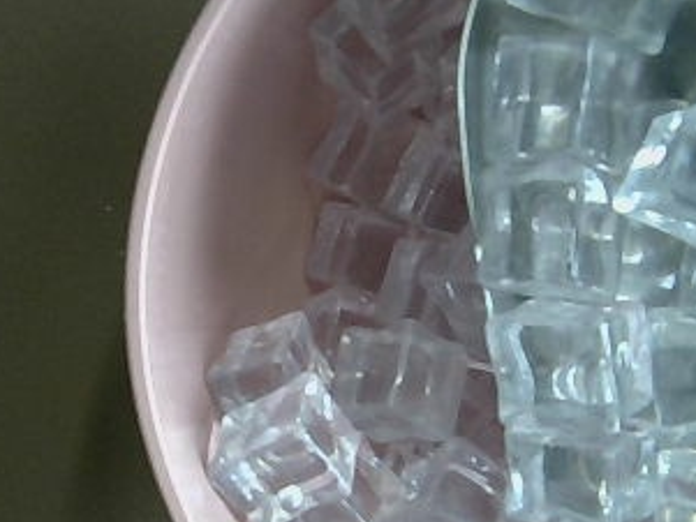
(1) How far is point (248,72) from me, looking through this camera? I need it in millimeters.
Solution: Approximately 219 millimeters
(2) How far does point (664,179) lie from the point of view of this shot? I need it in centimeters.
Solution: Approximately 21 centimeters
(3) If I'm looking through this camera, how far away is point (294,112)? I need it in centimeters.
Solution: Approximately 26 centimeters
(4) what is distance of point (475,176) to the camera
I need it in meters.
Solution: Approximately 0.21 meters
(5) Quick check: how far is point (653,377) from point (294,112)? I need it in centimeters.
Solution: Approximately 10 centimeters
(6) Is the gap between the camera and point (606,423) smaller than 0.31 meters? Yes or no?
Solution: Yes
